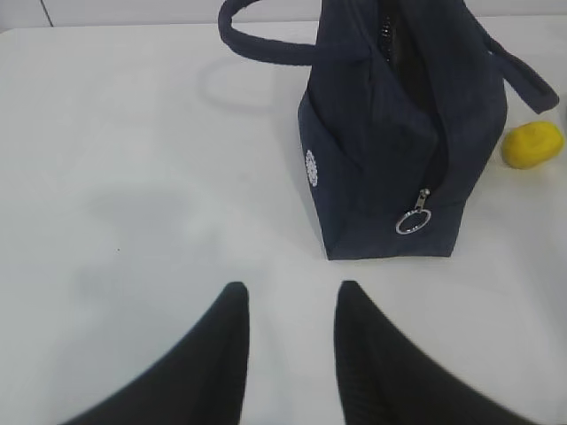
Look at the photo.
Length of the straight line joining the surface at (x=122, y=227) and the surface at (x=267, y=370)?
about 203mm
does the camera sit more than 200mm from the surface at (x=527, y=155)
yes
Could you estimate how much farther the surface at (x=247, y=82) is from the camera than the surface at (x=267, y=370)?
about 200mm
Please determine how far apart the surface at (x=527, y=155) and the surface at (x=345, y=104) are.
about 266mm
